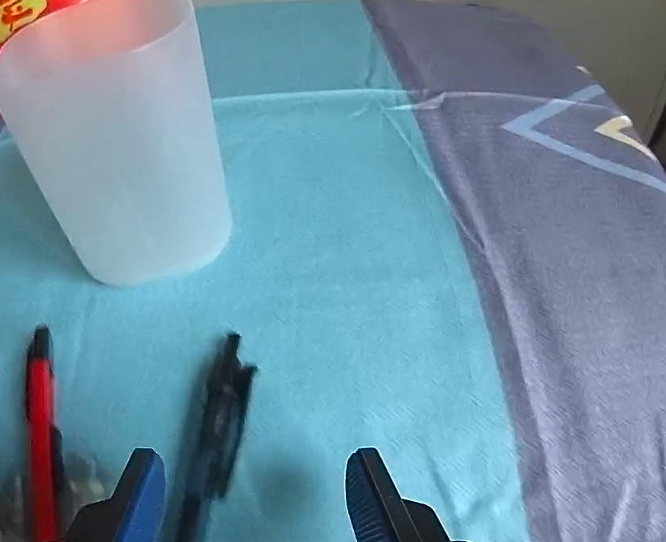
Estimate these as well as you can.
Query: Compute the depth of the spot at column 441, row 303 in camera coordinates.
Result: 17.9 centimeters
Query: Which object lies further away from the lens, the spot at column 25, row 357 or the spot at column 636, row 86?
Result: The spot at column 636, row 86
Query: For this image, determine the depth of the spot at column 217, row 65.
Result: 29.3 centimeters
